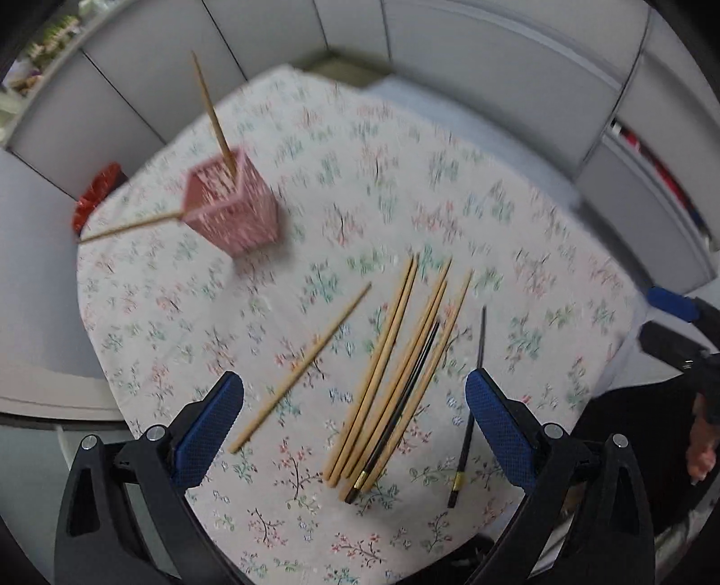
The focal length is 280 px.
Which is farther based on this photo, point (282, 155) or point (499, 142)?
point (499, 142)

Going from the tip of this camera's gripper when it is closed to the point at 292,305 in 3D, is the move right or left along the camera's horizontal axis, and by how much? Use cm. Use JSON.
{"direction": "left", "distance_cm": 6.5}

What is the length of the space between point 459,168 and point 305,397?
301mm

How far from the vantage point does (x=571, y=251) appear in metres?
0.229

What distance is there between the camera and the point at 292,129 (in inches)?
14.13

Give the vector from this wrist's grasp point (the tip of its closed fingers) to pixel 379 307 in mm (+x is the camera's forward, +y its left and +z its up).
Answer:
(128, -22, 26)

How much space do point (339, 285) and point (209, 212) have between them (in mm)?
143

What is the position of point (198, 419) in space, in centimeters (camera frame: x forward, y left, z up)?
(7.3, 5.1, -3.9)

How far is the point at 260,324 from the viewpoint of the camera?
0.277 metres

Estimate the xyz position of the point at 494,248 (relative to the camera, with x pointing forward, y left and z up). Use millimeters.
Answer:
(251, -139, 50)

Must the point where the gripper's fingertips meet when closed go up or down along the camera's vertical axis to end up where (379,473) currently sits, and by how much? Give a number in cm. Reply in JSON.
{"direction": "down", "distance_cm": 12.2}

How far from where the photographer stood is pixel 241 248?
285 millimetres

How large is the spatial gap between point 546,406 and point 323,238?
0.284m

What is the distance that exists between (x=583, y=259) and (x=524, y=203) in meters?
0.093

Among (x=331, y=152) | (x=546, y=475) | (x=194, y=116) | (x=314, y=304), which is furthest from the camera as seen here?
(x=194, y=116)

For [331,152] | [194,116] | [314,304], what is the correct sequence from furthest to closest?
[194,116] → [331,152] → [314,304]

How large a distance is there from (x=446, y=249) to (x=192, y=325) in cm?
30.1

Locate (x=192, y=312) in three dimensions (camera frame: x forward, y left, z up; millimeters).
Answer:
(299, 202, -19)

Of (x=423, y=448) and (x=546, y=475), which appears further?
(x=423, y=448)

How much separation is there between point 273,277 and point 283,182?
5.29 inches

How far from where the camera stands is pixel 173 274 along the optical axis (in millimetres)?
321

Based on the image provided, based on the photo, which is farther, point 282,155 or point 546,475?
point 282,155

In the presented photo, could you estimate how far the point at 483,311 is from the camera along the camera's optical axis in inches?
9.31

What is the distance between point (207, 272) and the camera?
311mm

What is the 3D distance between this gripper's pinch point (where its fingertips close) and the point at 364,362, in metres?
0.118

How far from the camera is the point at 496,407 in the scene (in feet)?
0.278

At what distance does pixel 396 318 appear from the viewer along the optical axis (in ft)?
0.825
